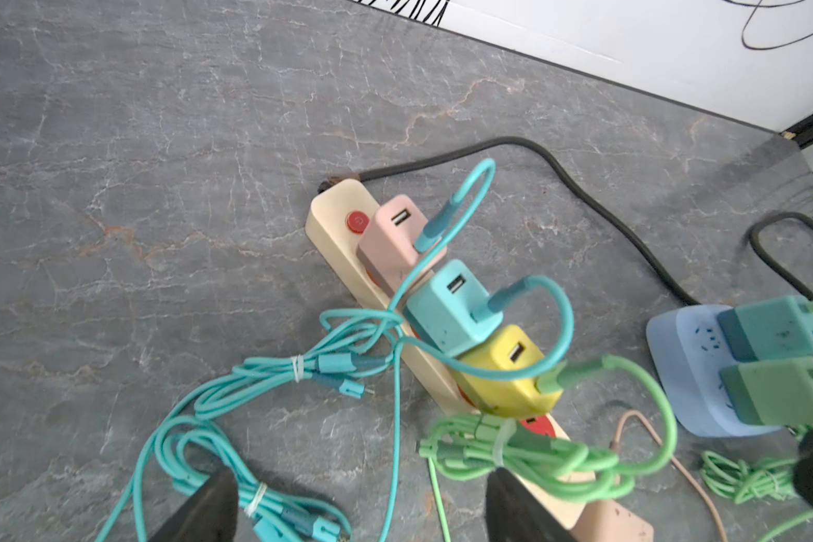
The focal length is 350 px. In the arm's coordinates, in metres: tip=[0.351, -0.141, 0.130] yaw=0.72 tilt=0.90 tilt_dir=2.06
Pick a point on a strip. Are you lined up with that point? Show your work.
Strip: at (341, 214)
Where the gripper would land, going straight down: (303, 457)
Gap right in the picture: about 0.013 m
Gap up in the picture: about 0.144 m
Picture right, in the arm's axes = (cos(yaw), sin(yaw)) = (cos(0.72), sin(0.72)) = (0.752, 0.659)
Picture up, in the arm's axes = (-sin(yaw), cos(yaw)) = (-0.659, 0.752)
Move = gap right * picture right + gap up * picture up = 0.013 * (0.752, 0.659) + 0.144 * (-0.659, 0.752) = (-0.085, 0.117) m
Target = tip + move = (0.351, -0.141) + (-0.085, 0.117) = (0.266, -0.024) m
Length of the move = sqrt((-0.085)^2 + 0.117^2) = 0.145 m
Lined up (within 0.02 m)? 0.145 >= 0.02, so no
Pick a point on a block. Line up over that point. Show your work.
Block: at (773, 324)
Where the gripper would land, going straight down: (303, 457)
Gap right in the picture: about 0.343 m
Gap up in the picture: about 0.083 m
Picture right, in the arm's axes = (cos(yaw), sin(yaw)) = (cos(0.72), sin(0.72)) = (0.752, 0.659)
Picture up, in the arm's axes = (-sin(yaw), cos(yaw)) = (-0.659, 0.752)
Move = gap right * picture right + gap up * picture up = 0.343 * (0.752, 0.659) + 0.083 * (-0.659, 0.752) = (0.203, 0.288) m
Target = tip + move = (0.351, -0.141) + (0.203, 0.288) = (0.554, 0.147) m
Length of the move = sqrt(0.203^2 + 0.288^2) = 0.352 m
Already lined up (within 0.02 m)? 0.352 >= 0.02, so no
